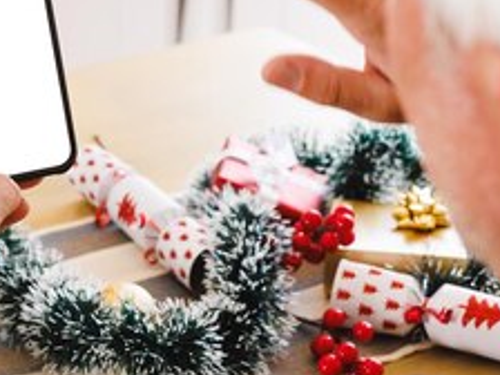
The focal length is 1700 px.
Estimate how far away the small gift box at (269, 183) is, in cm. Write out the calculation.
Endpoints: (218, 155), (330, 203)
Physical size ~ 8.8 cm
Size in pixels = sqrt((330 - 218)**2 + (203 - 155)**2) = 122 px
Distance = focal length * physical size / size in pixels = 1700 * 8.8 / 122 = 122.6 cm
